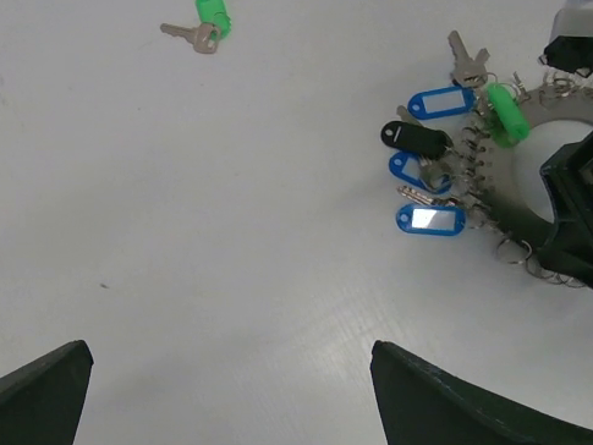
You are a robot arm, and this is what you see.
Query: Sorting the green-tagged key at pixel (219, 17) and the small key at pixel (471, 73) by pixel x in descending order, which comes first, the small key at pixel (471, 73) or the green-tagged key at pixel (219, 17)?
Result: the small key
Query: If a zoomed-in crop is centered on the black-tagged key at pixel (430, 143) and I want it on the green-tagged key at pixel (219, 17) instead, which way do I slide the crop, left or right?
Result: left
Query: Where, left or right, would the blue tag at pixel (453, 100) be in a top-bottom flipped copy of the picture?
Result: right
Query: Which direction in the camera image, right or left, would you advise sending the gripper so it ends up nearer the blue tag at pixel (453, 100)?
Result: right
